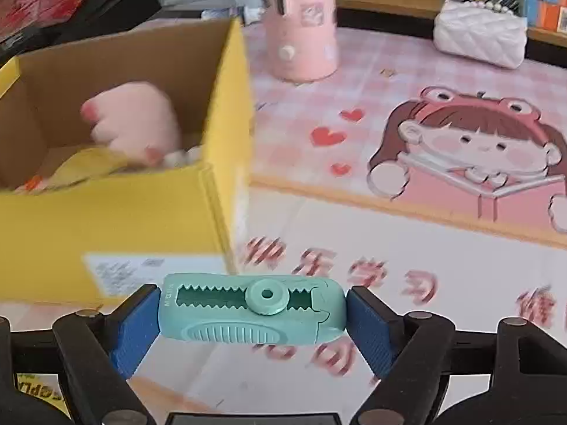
Q1. What gripper opening do I need for the mint-green toothed clip at (201, 307)? Answer in a sentence.
A1. The mint-green toothed clip at (201, 307) is approximately 0.020 m in width.

Q2. wondering how long the mint-green toothed clip at (201, 307) is
Answer in a sentence.
A2. The overall length of the mint-green toothed clip at (201, 307) works out to 0.055 m.

Q3. I need the actual distance from the large pink plush at (132, 117) to the mint-green toothed clip at (201, 307), not the on-screen one. Answer in a sentence.
A3. The actual distance between the large pink plush at (132, 117) and the mint-green toothed clip at (201, 307) is close to 0.257 m.

Q4. In this image, which is closer: the large pink plush at (132, 117) or the mint-green toothed clip at (201, 307)? Answer in a sentence.
A4. The nearer to the camera, of the large pink plush at (132, 117) and the mint-green toothed clip at (201, 307), is the mint-green toothed clip.

